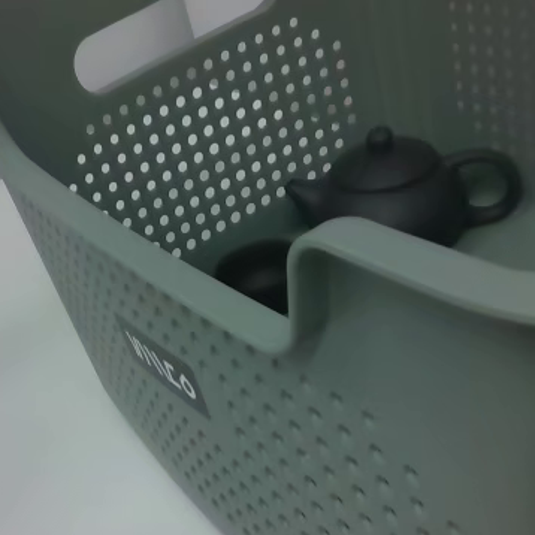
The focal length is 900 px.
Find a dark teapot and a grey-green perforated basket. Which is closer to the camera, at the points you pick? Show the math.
Dark teapot: pixel (393, 180), depth ≈ 45.3 cm
Grey-green perforated basket: pixel (426, 449), depth ≈ 17.5 cm
Comparison: 17.5 < 45.3
Closer: grey-green perforated basket
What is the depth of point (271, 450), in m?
0.243
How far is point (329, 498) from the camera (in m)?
0.229
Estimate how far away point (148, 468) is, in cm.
40.9
